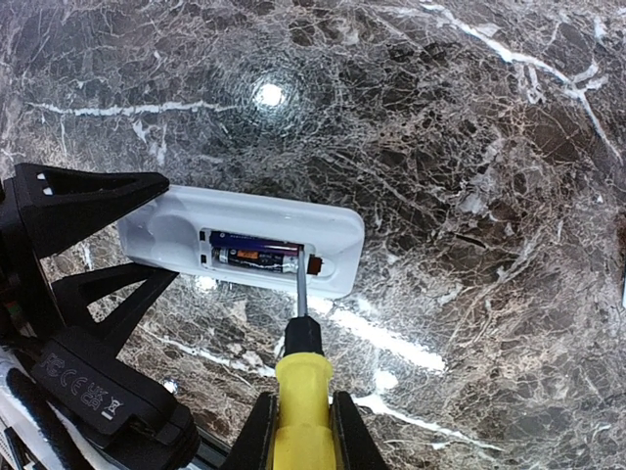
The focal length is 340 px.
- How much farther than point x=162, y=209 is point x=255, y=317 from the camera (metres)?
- 0.050 metres
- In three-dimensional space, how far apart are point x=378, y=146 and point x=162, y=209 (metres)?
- 0.113 metres
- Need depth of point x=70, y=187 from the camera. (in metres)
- 0.127 metres
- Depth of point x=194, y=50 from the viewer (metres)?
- 0.190 metres
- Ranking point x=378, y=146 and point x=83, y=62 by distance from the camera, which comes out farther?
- point x=83, y=62
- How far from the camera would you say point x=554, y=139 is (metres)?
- 0.137 metres
